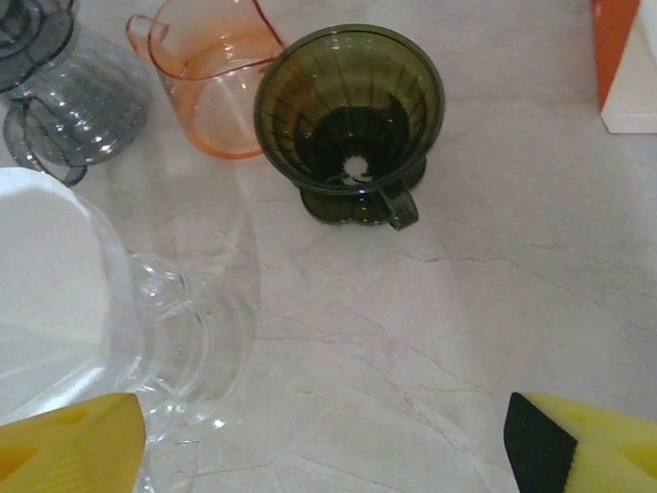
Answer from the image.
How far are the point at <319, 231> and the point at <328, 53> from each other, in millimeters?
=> 116
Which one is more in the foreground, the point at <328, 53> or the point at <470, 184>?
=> point at <328, 53>
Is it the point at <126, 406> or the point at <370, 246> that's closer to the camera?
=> point at <126, 406>
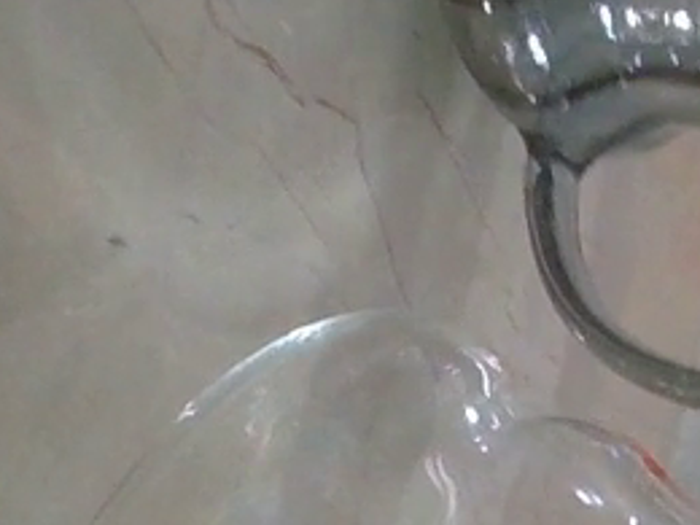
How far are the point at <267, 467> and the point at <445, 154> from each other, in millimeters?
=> 57
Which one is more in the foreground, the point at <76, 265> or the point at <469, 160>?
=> point at <76, 265>
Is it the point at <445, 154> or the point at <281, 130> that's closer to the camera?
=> point at <281, 130>
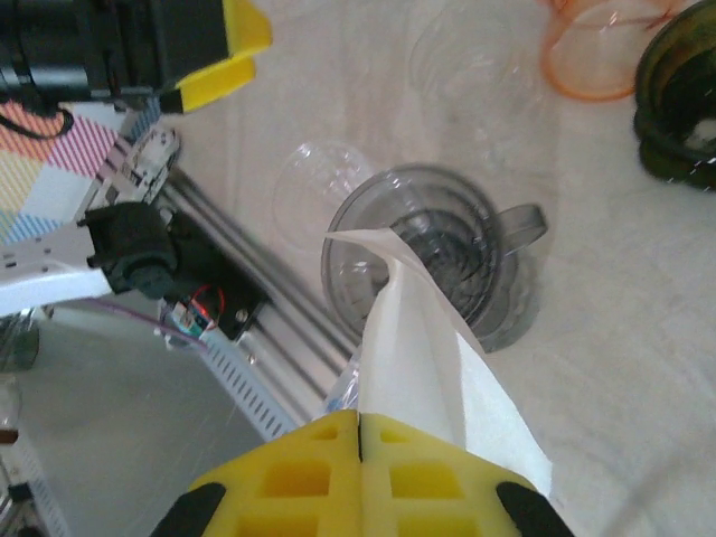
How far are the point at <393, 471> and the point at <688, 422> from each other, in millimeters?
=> 333
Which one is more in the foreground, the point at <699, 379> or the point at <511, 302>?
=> point at <699, 379>
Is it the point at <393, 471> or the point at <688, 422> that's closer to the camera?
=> point at <393, 471>
